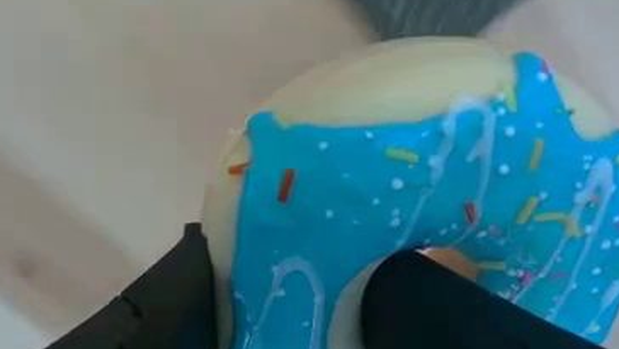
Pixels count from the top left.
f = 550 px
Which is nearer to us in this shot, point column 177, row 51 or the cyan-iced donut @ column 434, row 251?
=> cyan-iced donut @ column 434, row 251
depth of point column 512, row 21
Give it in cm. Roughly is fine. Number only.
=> 15
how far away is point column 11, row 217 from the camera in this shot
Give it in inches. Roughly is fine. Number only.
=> 6
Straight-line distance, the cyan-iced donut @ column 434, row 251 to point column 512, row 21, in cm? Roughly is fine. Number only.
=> 9
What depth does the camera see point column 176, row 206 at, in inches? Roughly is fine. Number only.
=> 6
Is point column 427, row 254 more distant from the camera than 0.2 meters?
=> No.
